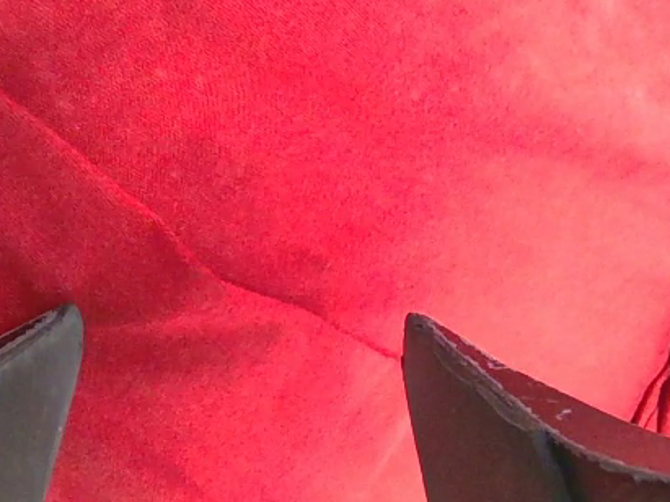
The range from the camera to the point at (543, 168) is 217 mm.
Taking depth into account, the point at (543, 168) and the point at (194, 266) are 125 mm apart.
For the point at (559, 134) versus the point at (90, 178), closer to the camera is the point at (90, 178).
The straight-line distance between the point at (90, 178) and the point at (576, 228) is 177 mm.
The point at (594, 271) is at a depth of 258 mm.
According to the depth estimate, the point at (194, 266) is 151 mm from the camera.
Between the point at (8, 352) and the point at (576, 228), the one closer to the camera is the point at (8, 352).
